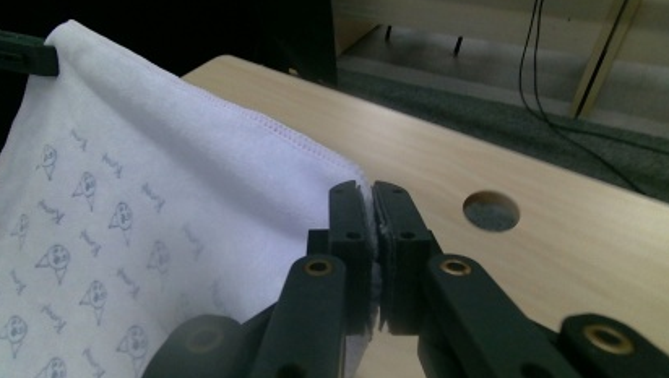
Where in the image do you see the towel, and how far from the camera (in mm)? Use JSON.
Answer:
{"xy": [153, 197], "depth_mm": 173}

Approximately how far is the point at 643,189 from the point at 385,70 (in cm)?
116.3

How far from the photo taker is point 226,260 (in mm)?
148

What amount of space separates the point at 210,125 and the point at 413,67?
177.6 cm

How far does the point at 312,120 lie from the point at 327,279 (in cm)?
41.7

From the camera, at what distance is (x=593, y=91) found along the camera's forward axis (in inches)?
48.91

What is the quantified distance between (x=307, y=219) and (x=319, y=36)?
1402mm

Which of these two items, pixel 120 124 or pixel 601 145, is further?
pixel 601 145

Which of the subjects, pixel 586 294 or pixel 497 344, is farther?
pixel 586 294

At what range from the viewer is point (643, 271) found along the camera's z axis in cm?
26.7

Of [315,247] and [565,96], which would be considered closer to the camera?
[315,247]

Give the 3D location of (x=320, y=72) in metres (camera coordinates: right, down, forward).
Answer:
(-0.059, -0.495, 1.493)

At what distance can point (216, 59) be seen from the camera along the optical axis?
64.7cm

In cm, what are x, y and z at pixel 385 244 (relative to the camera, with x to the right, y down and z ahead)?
(1.2, 1.3, 8.4)

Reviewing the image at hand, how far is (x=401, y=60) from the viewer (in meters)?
1.835

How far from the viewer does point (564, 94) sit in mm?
1429

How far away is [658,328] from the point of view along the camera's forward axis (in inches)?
9.46

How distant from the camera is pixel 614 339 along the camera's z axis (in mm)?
55
